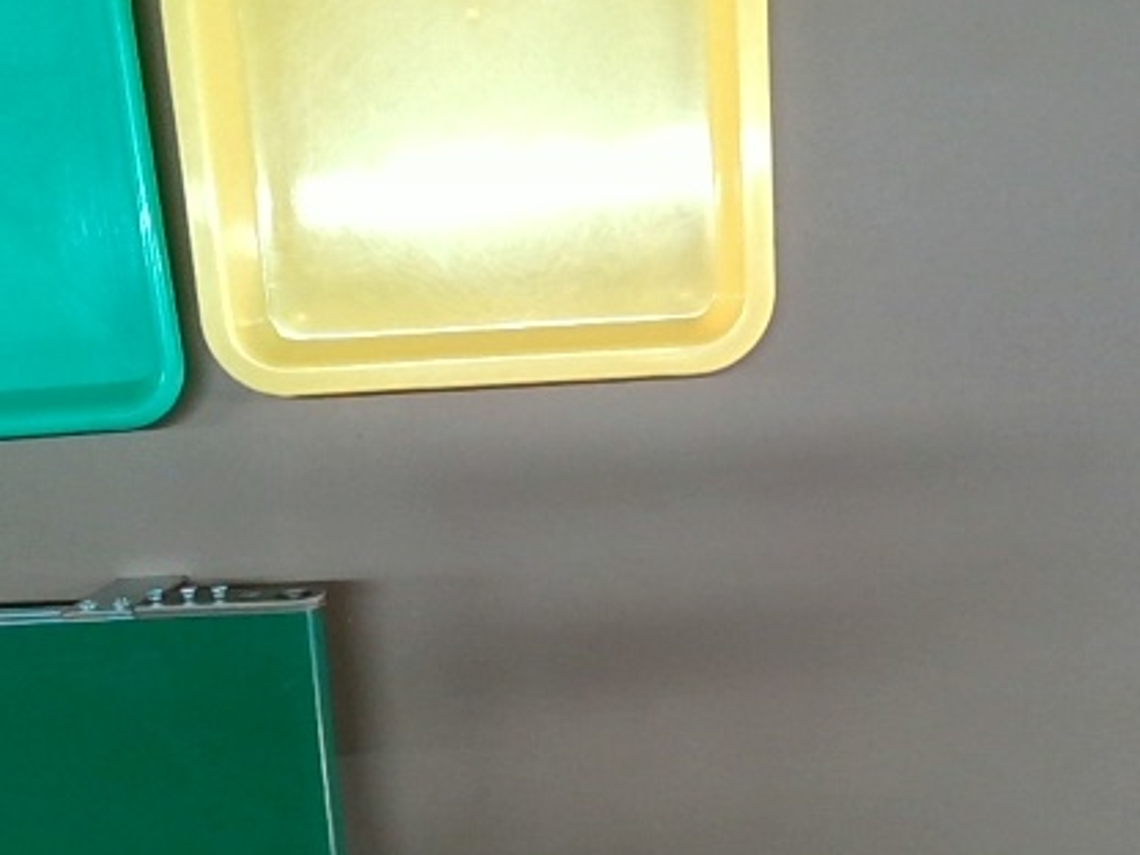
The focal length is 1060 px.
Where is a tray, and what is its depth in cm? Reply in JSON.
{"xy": [469, 75], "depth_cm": 49.2}
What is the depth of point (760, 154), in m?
0.485
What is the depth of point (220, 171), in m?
0.484
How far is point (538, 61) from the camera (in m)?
0.492
